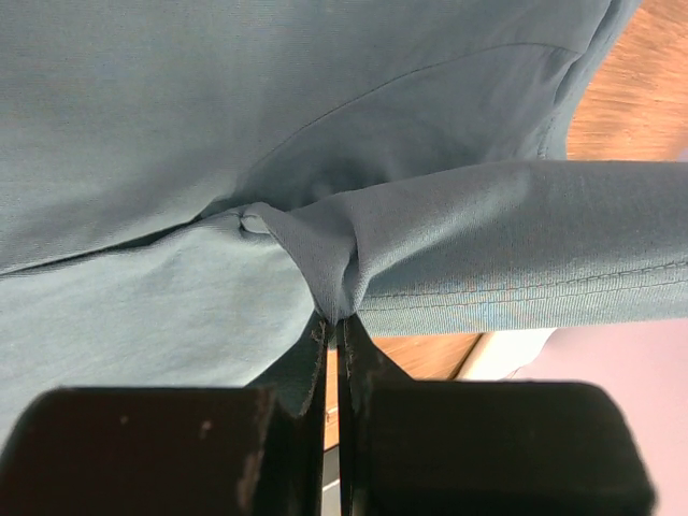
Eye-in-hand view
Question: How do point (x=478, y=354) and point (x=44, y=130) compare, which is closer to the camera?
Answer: Point (x=44, y=130) is the nearer one.

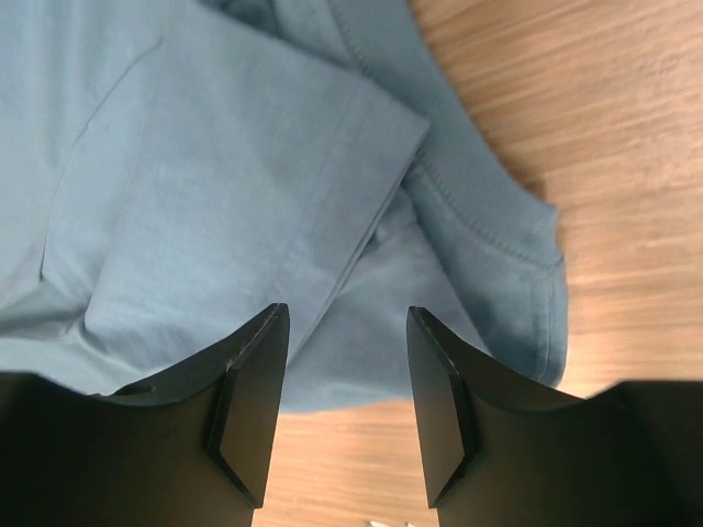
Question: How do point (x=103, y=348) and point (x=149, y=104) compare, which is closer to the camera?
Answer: Point (x=149, y=104) is the nearer one.

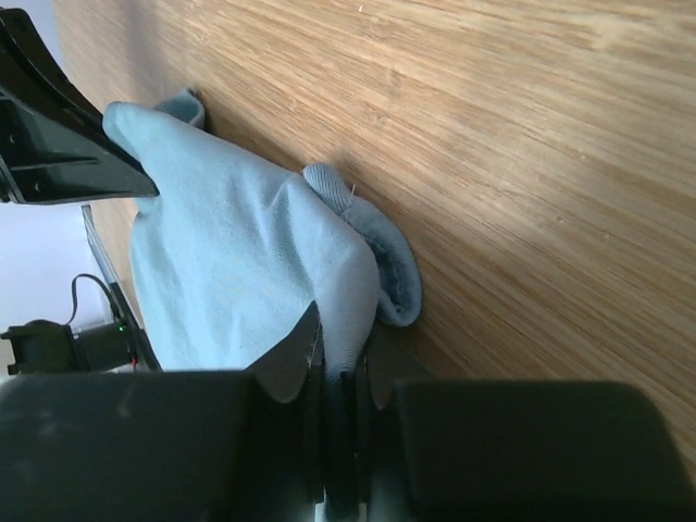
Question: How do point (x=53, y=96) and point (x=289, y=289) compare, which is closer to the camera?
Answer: Point (x=289, y=289) is the nearer one.

